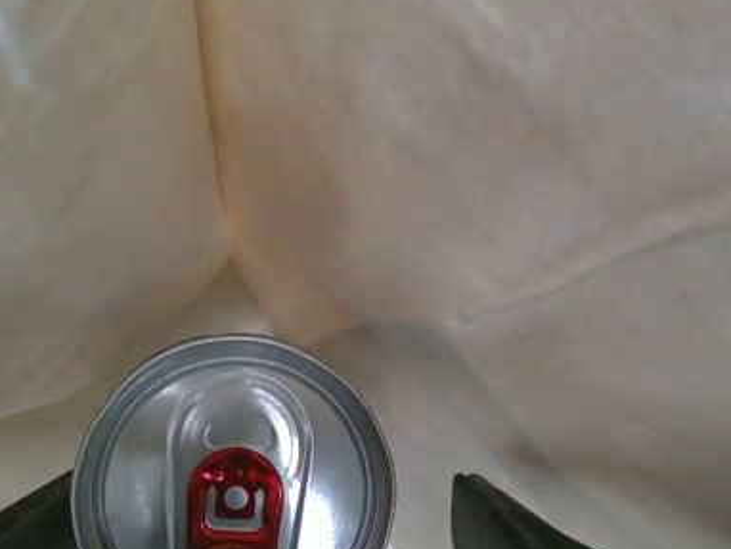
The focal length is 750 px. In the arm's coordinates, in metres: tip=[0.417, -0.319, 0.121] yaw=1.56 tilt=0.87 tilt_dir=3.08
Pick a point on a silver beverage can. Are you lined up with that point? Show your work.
Silver beverage can: at (234, 484)
Where the gripper would land if lowered vertically: (275, 488)
Offset right in the picture ≈ -0.007 m
Offset up in the picture ≈ 0.004 m
Picture right, in the arm's axes = (cos(yaw), sin(yaw)) = (cos(1.56), sin(1.56)) = (0.011, 1.000)
Picture up, in the arm's axes = (-sin(yaw), cos(yaw)) = (-1.000, 0.011)
Move = offset right × picture right + offset up × picture up = -0.007 × (0.011, 1.000) + 0.004 × (-1.000, 0.011) = (-0.004, -0.007) m
Target = tip + move = (0.417, -0.319) + (-0.004, -0.007) = (0.413, -0.326) m
Distance to move = √((-0.004)² + (-0.007)²) = 0.008 m
Lined up (within 0.02 m)? 0.008 < 0.02, so yes
